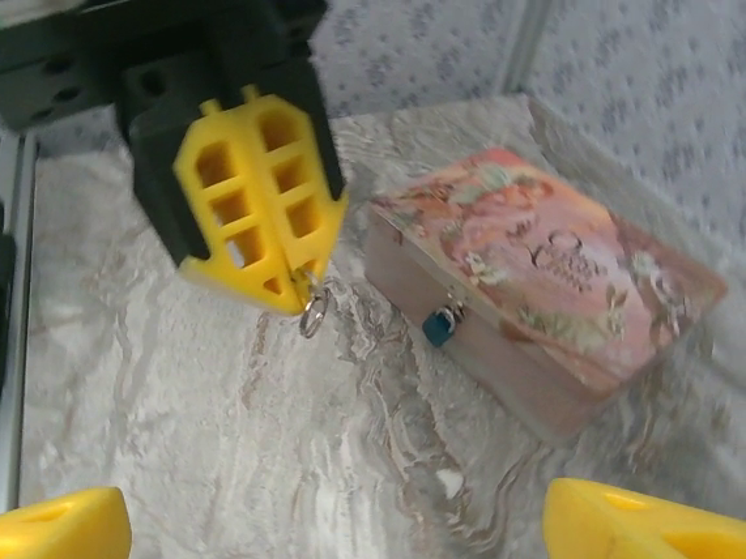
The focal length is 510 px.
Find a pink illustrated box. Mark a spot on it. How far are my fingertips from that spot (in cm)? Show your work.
Where the fingertips would meet: at (335, 506), depth ≈ 9.4 cm
Pink illustrated box: at (550, 293), depth ≈ 37.9 cm
Ahead = object depth - fingertip depth = 37.9 - 9.4 = 28.5 cm
Right of the fingertips ≈ 16.3 cm
Down from the fingertips ≈ -5.0 cm
Distance = √(ahead² + right² + down²) = √(28.5² + 16.3² + (-5.0)²) = 33.2 cm
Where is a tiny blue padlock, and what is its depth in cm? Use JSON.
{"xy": [439, 324], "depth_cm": 41.8}
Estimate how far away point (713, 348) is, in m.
0.455
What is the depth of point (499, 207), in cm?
44.5
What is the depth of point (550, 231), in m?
0.426
